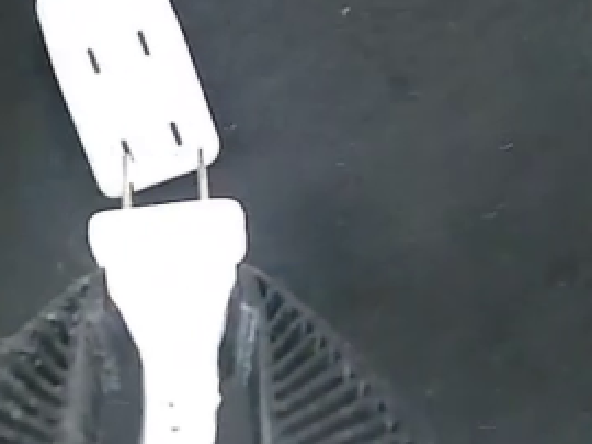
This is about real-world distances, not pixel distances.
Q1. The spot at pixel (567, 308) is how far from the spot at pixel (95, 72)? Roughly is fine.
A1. About 154 mm.

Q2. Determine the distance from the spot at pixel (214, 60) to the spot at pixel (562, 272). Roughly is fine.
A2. About 119 mm.

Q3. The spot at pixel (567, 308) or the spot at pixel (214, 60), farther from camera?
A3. The spot at pixel (567, 308).

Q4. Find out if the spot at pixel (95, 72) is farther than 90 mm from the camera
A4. Yep.

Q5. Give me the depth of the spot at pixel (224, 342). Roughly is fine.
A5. About 124 mm.

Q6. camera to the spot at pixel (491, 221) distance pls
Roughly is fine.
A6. About 219 mm.

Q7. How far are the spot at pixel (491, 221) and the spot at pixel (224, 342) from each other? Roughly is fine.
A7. About 118 mm.

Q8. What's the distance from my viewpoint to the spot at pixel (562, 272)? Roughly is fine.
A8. About 229 mm.

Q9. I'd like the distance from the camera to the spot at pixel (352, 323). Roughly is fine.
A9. About 216 mm.

